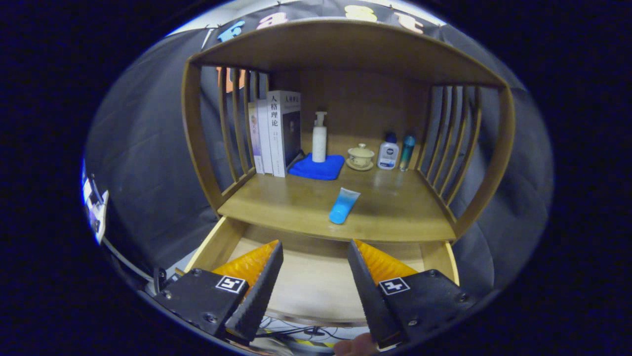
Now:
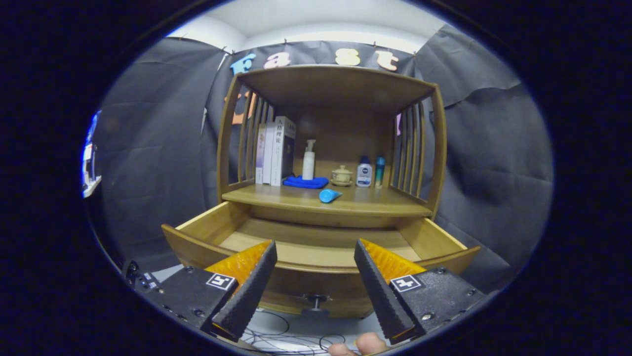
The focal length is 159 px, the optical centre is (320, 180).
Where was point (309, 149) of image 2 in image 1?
[319, 123]
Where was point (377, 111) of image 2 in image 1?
[407, 77]
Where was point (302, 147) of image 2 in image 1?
[310, 120]
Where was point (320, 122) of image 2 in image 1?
[332, 87]
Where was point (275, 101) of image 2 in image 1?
[268, 68]
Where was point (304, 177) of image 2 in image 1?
[314, 158]
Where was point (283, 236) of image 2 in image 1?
[291, 242]
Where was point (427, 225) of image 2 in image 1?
[444, 250]
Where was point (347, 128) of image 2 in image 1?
[368, 96]
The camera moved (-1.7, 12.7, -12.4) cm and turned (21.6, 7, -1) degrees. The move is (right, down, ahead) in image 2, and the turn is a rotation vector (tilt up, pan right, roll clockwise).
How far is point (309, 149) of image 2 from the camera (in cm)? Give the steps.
In image 1: (319, 123)
Lens distortion: too large to triangulate
Estimated depth ≈ 63.0 cm
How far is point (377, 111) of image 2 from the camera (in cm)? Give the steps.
In image 1: (407, 77)
Lens distortion: too large to triangulate
Estimated depth ≈ 57.7 cm
